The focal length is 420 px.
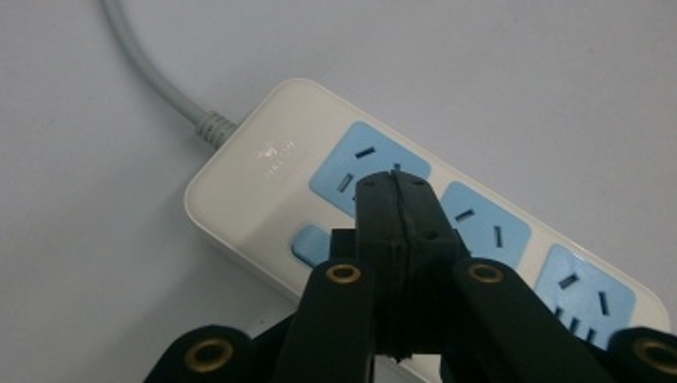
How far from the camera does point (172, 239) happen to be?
163mm

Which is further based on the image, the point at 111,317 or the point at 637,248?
the point at 637,248

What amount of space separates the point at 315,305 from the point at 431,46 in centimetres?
18.1

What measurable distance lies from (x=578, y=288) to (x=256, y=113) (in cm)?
13.1

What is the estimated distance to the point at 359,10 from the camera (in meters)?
0.213

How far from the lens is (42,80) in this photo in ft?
0.592

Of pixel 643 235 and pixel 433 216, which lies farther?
pixel 643 235

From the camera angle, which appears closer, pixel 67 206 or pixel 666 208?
pixel 67 206

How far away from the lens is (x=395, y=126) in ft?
0.626

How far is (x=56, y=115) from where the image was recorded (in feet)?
0.577

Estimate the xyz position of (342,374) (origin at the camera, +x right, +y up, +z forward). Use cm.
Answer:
(0.1, -2.2, 5.1)

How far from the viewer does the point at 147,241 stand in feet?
0.531

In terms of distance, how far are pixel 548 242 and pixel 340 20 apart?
14.4 centimetres

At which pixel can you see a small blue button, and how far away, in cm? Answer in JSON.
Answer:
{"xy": [311, 239], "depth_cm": 13.7}

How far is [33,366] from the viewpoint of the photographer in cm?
14.5

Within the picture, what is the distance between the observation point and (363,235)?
79 mm

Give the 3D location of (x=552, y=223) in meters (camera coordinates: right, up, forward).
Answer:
(0.095, -0.014, 0.182)

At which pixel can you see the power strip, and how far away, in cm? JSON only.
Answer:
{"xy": [271, 155], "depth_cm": 14.8}

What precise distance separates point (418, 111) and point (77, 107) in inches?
5.92
